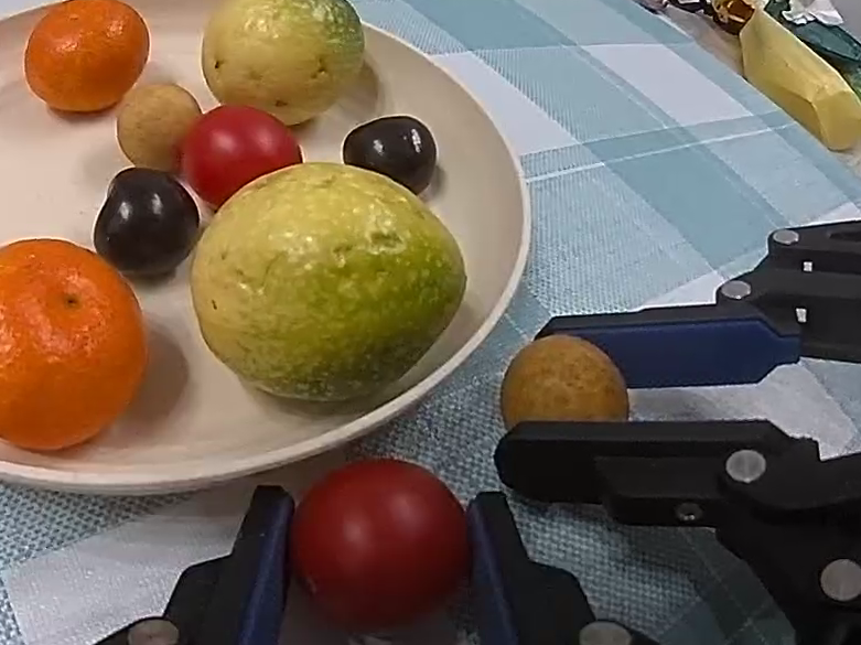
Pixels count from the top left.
Viewed from the camera, which direction does the red tomato-like fruit at [381, 535] move if it trades places with the small tan fruit at [559, 380]: right or left? Answer: Right.
If sunlight bounced off a mirror at the red tomato-like fruit at [381, 535] and landed on the small tan fruit at [559, 380], which way in the frame would the reflected light travel, right or left? Answer: Right.
